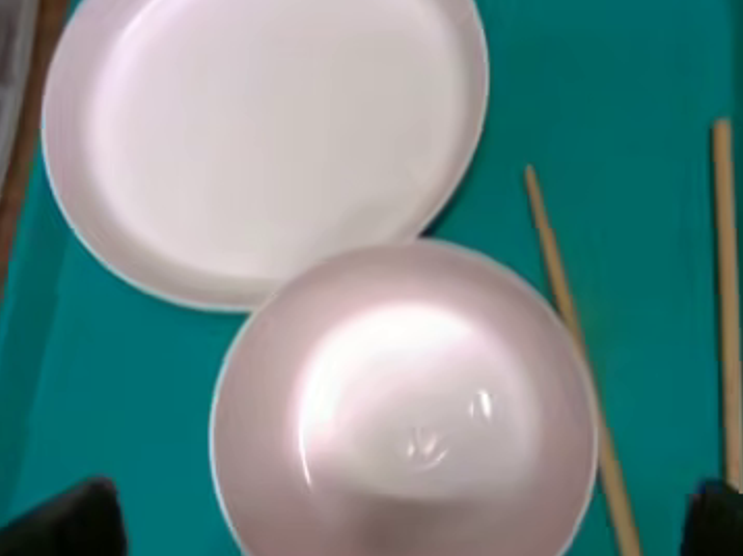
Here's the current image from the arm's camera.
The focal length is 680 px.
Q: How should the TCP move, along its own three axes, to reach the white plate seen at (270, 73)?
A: left: 58 mm; up: 26 mm; forward: 232 mm
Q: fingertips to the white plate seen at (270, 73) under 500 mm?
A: yes
